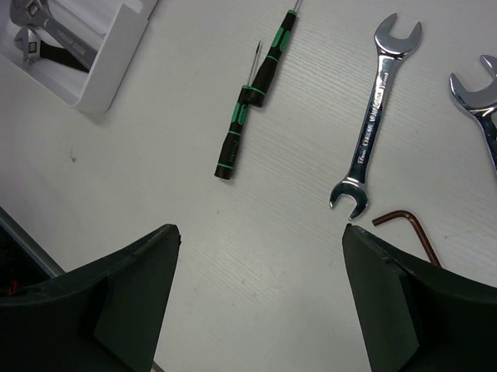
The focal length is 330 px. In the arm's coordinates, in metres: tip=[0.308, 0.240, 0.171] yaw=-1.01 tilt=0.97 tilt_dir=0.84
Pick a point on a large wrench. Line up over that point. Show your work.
Large wrench: pixel (392, 50)
Where the gripper would land: (330, 218)
Gap right in the image ~ 0.058 m
Gap up in the image ~ 0.145 m
Image right, in the arm's axes = (cos(yaw), sin(yaw)) = (cos(-1.01), sin(-1.01)) = (0.532, -0.847)
Image up, in the arm's axes = (-sin(yaw), cos(yaw)) = (0.847, 0.532)
Move = gap right * image right + gap up * image up = 0.058 * (0.532, -0.847) + 0.145 * (0.847, 0.532) = (0.154, 0.028) m
Target = tip + move = (0.308, 0.240) + (0.154, 0.028) = (0.462, 0.268) m
Length of the move = sqrt(0.154**2 + 0.028**2) = 0.157 m
Lined up before the move (within 0.02 m)? 0.157 >= 0.02, so no
